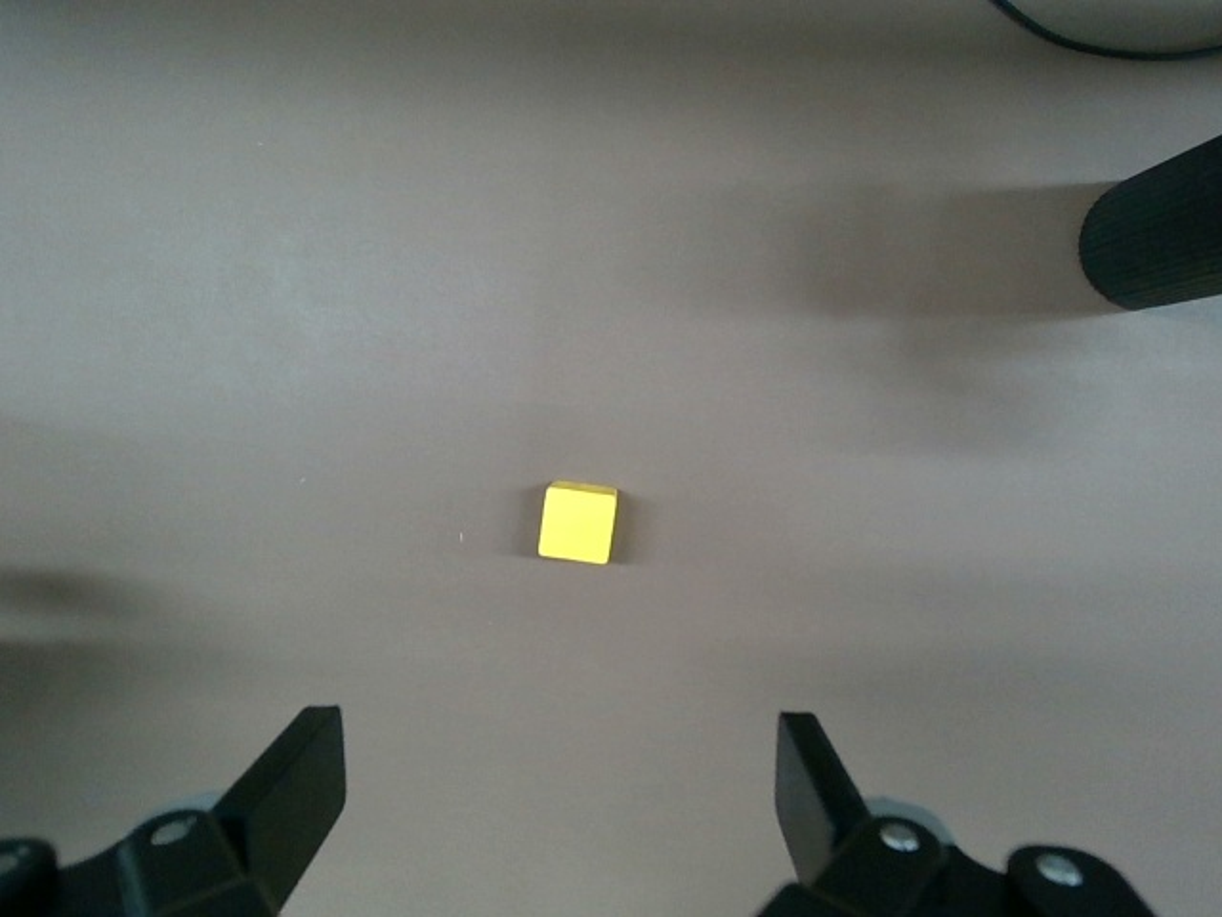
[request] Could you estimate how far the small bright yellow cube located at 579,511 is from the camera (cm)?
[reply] 52.1
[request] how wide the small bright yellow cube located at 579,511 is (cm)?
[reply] 5.1
